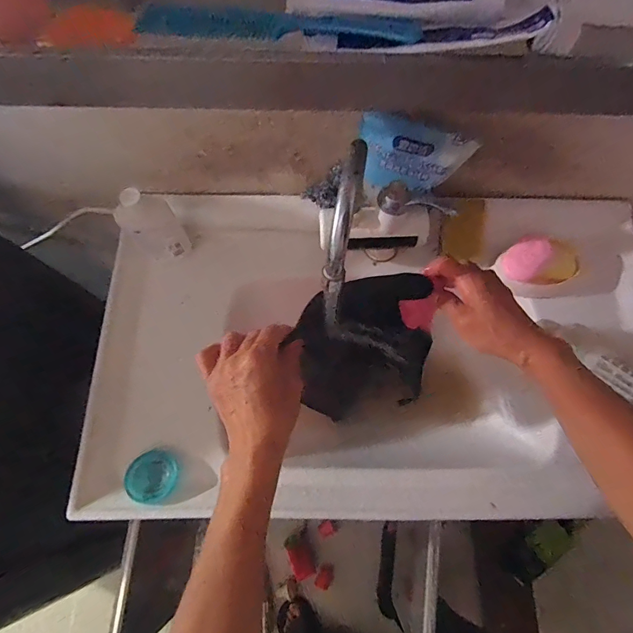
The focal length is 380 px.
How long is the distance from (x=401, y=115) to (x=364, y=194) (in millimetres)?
110

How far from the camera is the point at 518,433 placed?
0.534 m

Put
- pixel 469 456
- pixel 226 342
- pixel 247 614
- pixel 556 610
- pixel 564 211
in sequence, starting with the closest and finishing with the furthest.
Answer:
pixel 247 614, pixel 226 342, pixel 469 456, pixel 564 211, pixel 556 610

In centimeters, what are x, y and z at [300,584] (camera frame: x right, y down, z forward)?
(-4.7, 79.0, 108.5)

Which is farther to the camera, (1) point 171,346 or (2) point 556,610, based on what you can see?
(2) point 556,610

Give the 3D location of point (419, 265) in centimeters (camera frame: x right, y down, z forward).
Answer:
(16.3, -7.9, 60.0)

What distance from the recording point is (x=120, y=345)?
1.841 ft

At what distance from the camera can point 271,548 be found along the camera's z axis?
1107 mm

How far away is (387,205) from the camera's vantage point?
484 mm

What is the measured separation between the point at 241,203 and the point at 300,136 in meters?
0.136

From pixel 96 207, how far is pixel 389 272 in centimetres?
46.7

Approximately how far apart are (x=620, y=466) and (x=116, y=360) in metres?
0.598

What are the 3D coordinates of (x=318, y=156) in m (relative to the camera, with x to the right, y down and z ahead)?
(0.004, -0.219, 0.541)

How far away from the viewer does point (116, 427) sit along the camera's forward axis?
1.752ft

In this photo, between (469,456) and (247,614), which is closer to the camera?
(247,614)

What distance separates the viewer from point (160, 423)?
0.586 m

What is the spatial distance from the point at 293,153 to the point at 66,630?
140.7 cm

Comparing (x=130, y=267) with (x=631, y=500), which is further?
(x=130, y=267)

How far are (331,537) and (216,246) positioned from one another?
3.150 feet

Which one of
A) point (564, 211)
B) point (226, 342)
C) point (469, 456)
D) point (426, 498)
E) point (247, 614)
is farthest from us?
point (564, 211)

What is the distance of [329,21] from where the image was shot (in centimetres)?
30.2

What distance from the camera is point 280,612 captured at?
1.046 meters

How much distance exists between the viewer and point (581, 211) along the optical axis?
1.905 feet
